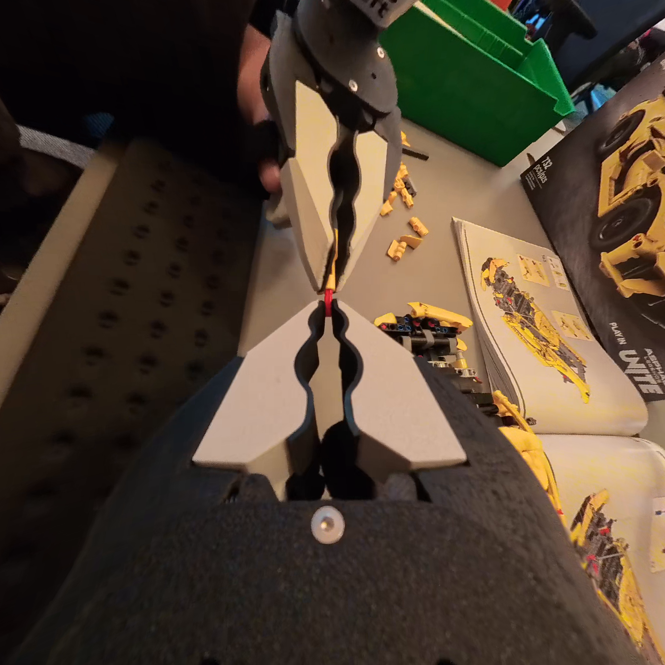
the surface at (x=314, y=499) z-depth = 18.4cm
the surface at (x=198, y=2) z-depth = 16.9cm
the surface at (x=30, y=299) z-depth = 16.8cm
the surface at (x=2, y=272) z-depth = 18.4cm
